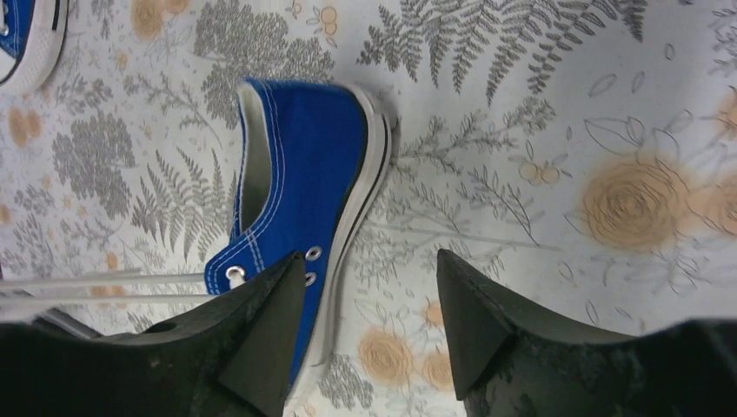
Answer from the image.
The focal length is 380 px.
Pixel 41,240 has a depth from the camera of 18.4 in.
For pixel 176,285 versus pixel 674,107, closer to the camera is pixel 674,107.
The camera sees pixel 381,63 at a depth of 8.6 in.
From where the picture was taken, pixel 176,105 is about 12.0 in away.
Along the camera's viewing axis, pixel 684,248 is 6.6 in out.
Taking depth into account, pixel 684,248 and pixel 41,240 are 24.9 in apart.
